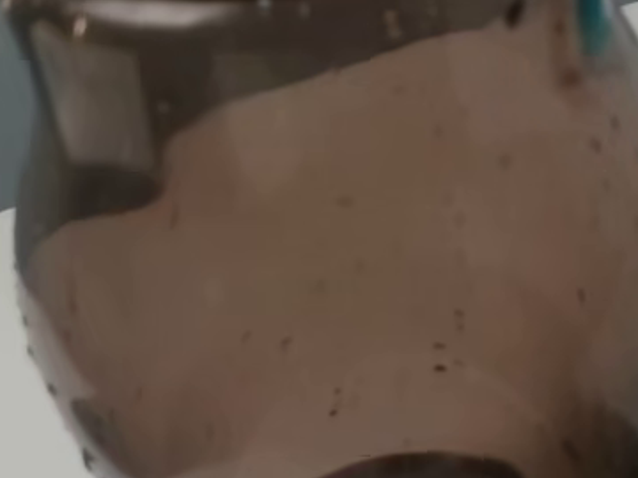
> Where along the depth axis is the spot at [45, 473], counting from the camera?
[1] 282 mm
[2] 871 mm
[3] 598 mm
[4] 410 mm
1
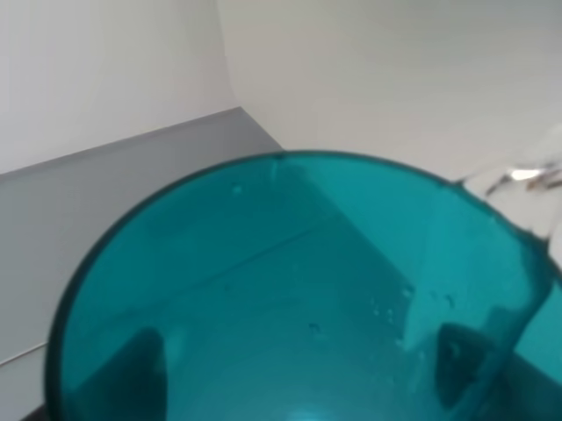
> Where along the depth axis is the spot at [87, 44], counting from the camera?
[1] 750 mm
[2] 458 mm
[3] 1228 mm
2
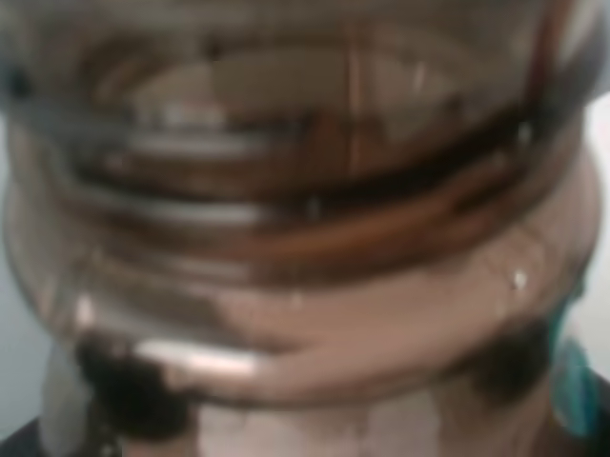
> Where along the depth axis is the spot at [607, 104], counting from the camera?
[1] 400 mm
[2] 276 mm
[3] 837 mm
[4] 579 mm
1
